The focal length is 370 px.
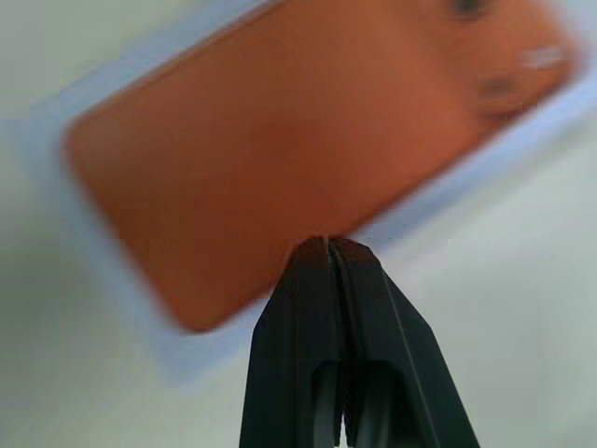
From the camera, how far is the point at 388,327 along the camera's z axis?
0.062 meters

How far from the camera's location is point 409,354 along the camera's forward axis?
5.9 centimetres

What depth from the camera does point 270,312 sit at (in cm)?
6.8

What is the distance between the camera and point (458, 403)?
2.21 inches

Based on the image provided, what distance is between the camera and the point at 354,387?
6.1 cm

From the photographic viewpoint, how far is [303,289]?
7.0 cm

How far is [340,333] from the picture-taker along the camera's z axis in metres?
0.063

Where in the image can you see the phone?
(280, 141)

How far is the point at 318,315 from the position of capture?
0.064m
